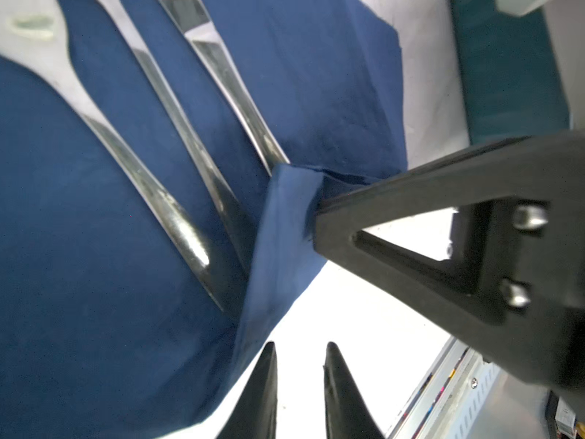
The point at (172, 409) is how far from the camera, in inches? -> 3.8in
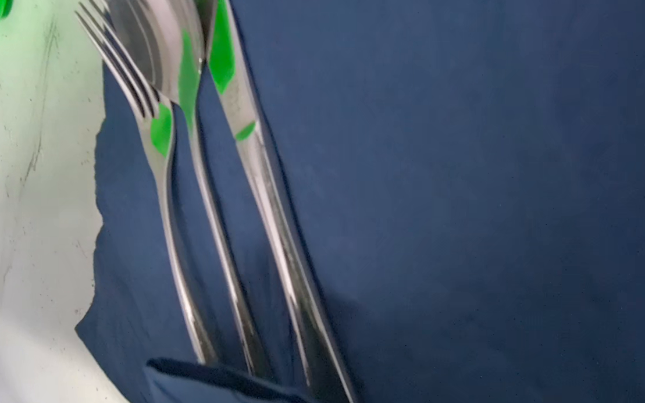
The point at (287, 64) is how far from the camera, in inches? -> 3.7in
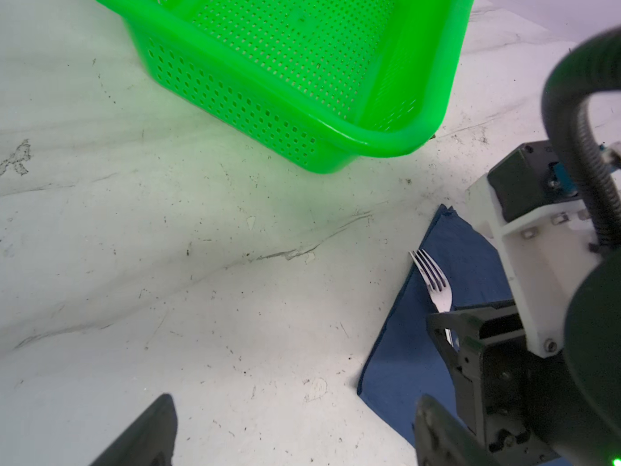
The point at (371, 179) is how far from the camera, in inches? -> 11.8in
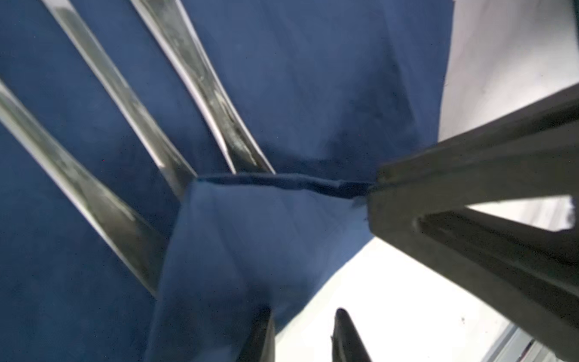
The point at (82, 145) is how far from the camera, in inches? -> 3.1in
